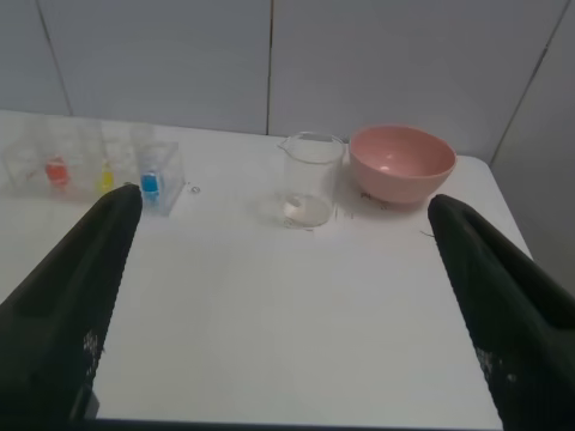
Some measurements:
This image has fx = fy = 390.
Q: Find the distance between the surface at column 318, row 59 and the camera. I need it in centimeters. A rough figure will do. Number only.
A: 63
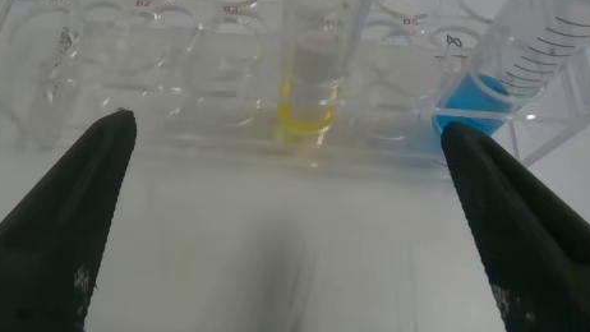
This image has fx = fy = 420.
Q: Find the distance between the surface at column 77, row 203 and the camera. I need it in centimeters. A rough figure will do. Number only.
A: 8
